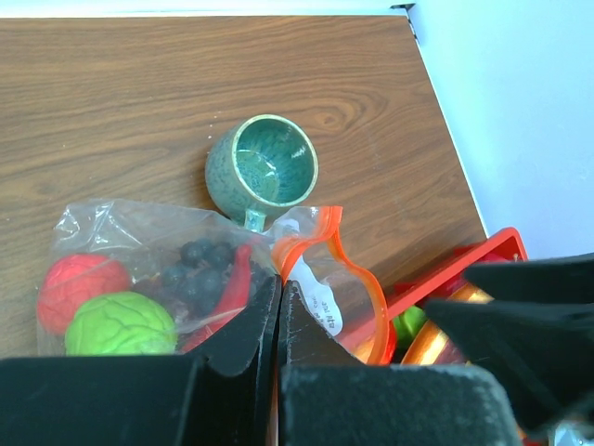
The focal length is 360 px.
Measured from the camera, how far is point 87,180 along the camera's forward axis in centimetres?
33.7

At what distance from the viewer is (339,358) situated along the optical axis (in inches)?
2.92

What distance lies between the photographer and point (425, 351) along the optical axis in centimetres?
40.6

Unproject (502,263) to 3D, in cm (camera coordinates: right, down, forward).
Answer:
(13.3, 2.5, 23.9)

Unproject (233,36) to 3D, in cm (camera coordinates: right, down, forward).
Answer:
(-8.6, -23.3, 44.3)

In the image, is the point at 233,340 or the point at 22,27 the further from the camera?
the point at 22,27

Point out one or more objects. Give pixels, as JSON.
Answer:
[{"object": "crinkly clear zip-top bag", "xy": [102, 224]}]

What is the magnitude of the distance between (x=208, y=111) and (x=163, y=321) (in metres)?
0.255

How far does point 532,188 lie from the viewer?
0.609m

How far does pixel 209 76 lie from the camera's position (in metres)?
0.418

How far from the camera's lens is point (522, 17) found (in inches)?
21.32

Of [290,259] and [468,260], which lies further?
[468,260]

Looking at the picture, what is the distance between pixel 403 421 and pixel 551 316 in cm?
17.3

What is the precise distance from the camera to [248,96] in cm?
44.0

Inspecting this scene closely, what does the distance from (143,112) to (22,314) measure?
0.709ft

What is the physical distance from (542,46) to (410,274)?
1.290ft

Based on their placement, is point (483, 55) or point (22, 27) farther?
point (483, 55)

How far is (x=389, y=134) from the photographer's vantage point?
1.829 ft
